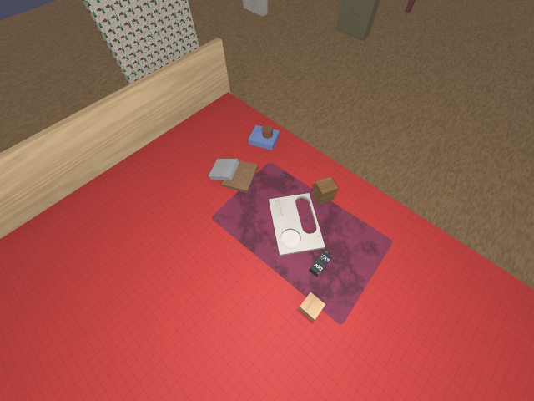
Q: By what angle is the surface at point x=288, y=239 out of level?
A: 1°.
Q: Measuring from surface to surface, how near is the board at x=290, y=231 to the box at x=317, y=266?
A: 10 millimetres.
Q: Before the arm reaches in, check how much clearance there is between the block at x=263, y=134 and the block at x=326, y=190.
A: 204 millimetres.
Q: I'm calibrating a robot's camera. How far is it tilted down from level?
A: 60°.
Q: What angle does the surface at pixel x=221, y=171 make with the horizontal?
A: 18°.
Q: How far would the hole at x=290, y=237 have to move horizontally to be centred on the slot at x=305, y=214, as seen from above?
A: 82 millimetres.
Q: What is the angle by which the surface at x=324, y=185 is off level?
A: 1°.
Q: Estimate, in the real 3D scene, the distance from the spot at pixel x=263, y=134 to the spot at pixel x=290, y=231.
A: 337 millimetres.
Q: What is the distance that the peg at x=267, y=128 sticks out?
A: 25 millimetres.
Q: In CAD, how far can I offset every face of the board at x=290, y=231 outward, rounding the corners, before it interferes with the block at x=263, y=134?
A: 187 millimetres.
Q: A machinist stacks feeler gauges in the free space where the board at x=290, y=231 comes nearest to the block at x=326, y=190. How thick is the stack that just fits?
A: 11 millimetres.
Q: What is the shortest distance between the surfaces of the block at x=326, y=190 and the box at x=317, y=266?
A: 139 millimetres.
